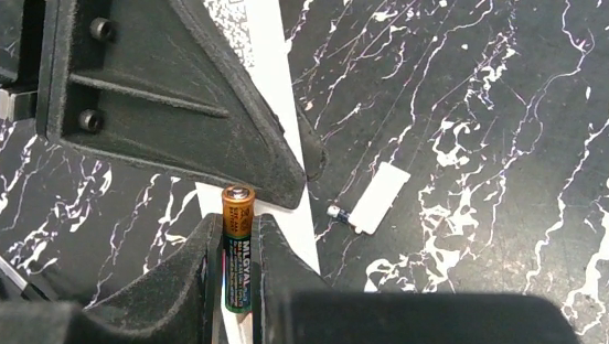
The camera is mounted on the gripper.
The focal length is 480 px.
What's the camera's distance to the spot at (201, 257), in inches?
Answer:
around 4.1 inches
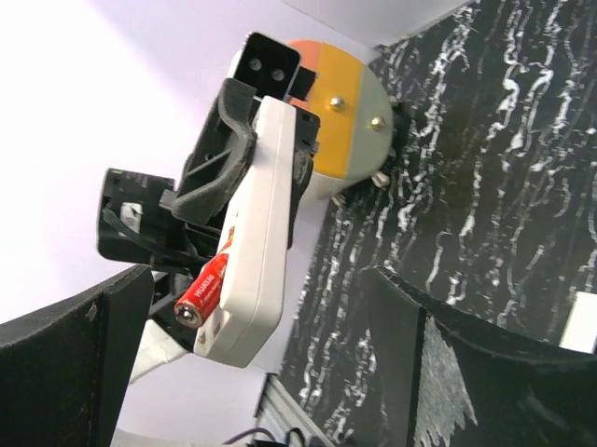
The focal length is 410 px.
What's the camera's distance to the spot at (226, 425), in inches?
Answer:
around 32.1 inches
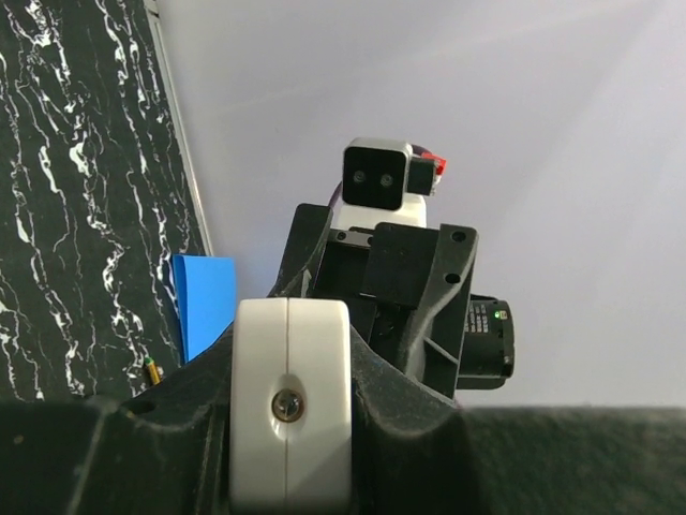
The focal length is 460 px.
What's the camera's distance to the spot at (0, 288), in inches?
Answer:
around 16.2 inches
